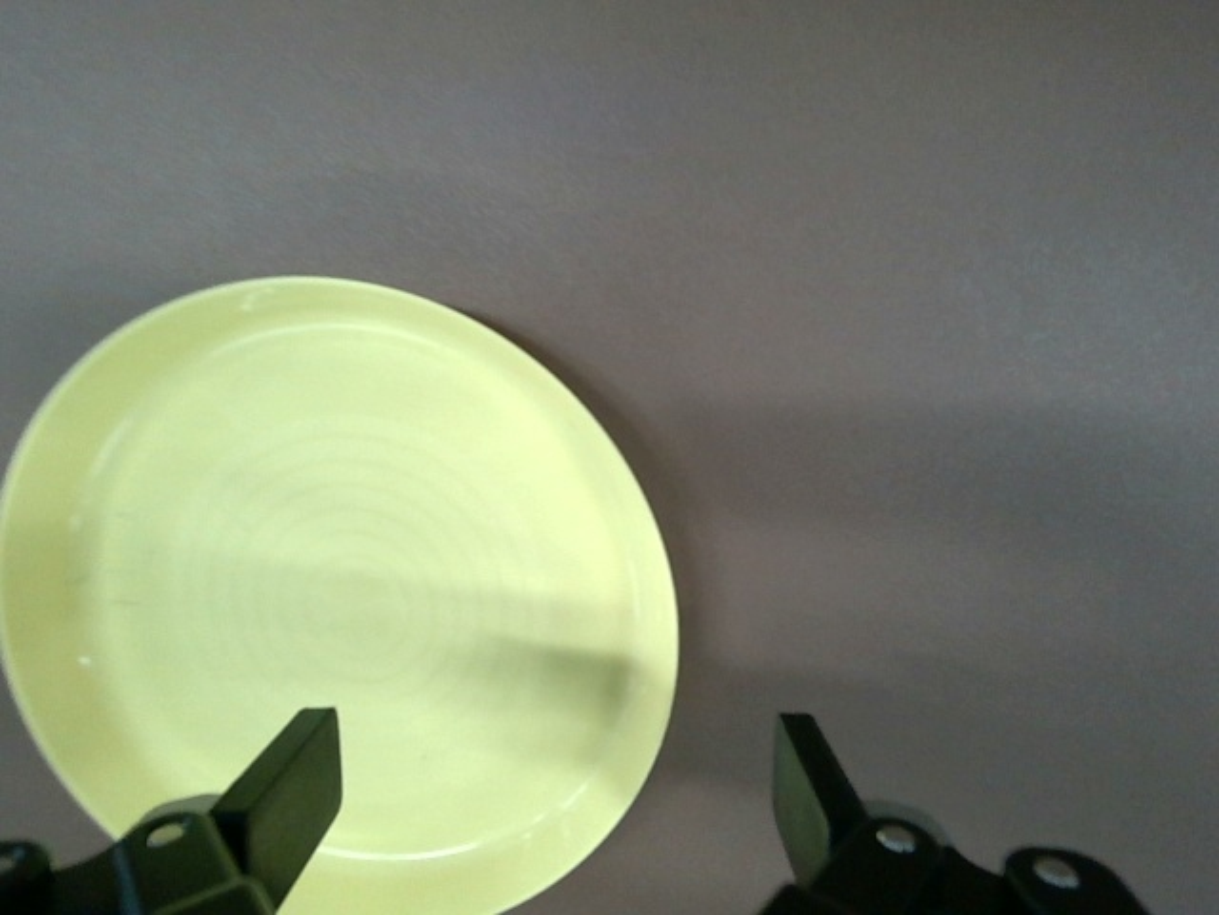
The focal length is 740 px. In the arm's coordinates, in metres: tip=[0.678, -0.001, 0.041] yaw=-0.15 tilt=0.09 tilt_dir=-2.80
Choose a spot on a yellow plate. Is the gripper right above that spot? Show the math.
Yellow plate: pixel (334, 589)
Spot straight below the gripper: (586, 651)
Offset right in the picture ≈ -0.071 m
Offset up in the picture ≈ 0.017 m
Picture right, in the arm's axes = (cos(yaw), sin(yaw)) = (cos(-0.15), sin(-0.15)) = (0.989, -0.149)
Picture up, in the arm's axes = (-sin(yaw), cos(yaw)) = (0.149, 0.989)
Move = offset right × picture right + offset up × picture up = -0.071 × (0.989, -0.149) + 0.017 × (0.149, 0.989) = (-0.068, 0.027) m
New position = tip + move = (0.678, -0.001) + (-0.068, 0.027) = (0.610, 0.026) m
Length of the move = √((-0.068)² + 0.027²) = 0.073 m
Lined up (within 0.02 m)? 0.073 ≥ 0.02, so no
